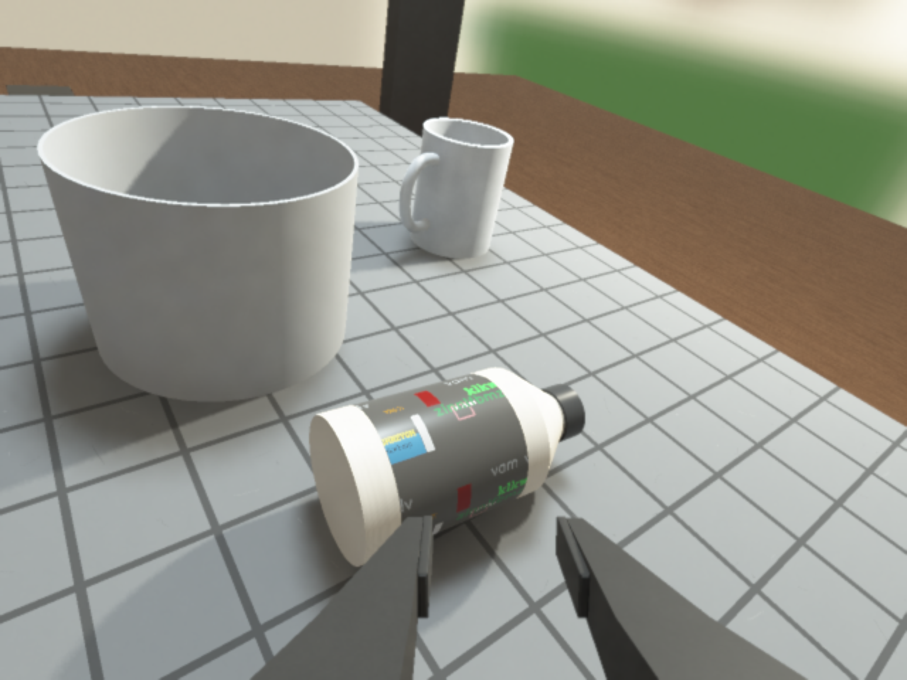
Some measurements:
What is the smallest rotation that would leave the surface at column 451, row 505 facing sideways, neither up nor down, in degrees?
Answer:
13
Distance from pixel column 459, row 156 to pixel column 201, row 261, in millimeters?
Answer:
253
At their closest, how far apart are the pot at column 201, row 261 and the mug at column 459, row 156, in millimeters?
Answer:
84
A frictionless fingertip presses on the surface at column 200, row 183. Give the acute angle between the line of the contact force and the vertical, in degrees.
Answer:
89
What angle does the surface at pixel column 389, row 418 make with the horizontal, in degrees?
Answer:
3
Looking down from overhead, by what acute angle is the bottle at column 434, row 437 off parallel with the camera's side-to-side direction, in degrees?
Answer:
31
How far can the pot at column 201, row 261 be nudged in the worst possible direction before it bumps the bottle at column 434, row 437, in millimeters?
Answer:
69
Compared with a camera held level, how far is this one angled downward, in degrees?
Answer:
35
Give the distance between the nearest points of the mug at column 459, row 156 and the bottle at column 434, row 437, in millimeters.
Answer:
208
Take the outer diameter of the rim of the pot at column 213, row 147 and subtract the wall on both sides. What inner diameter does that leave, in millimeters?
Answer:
151
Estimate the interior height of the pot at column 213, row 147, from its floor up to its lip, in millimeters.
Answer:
112
